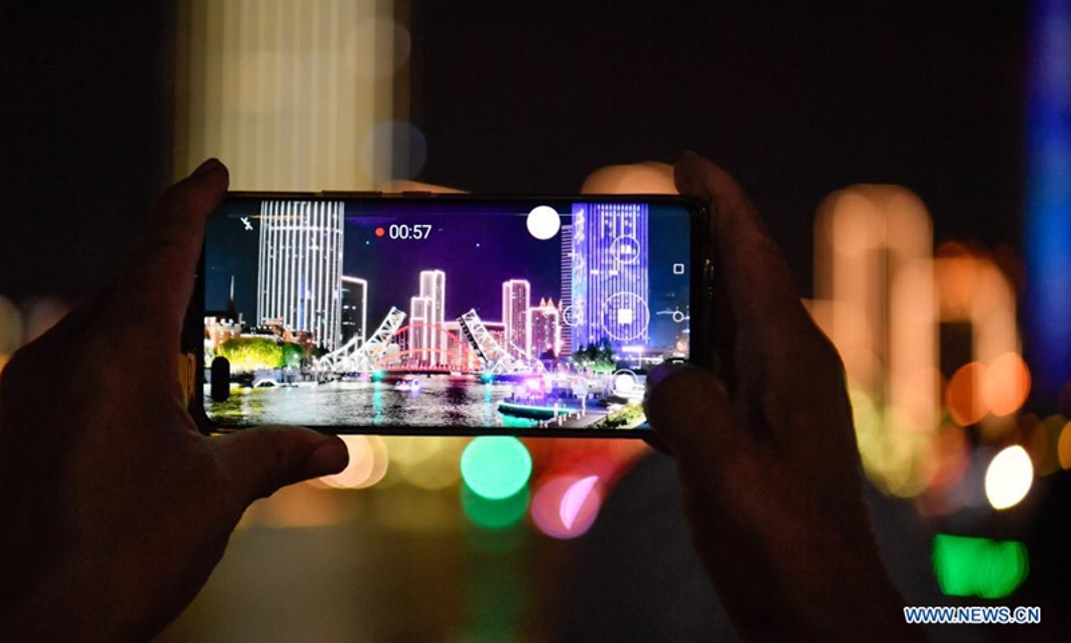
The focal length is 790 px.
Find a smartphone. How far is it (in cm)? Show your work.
Location: (443, 310)
Opposite edges: (190, 322), (708, 298)
Apparent size = √((708 - 190)² + (322 - 298)²) = 519 px
Real size ≈ 15.9 cm
Distance = focal length · real size / apparent size = 790 · 15.9 / 519 = 24.2 cm
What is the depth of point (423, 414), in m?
0.238
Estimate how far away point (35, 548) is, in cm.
17.4
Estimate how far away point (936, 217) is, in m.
0.338
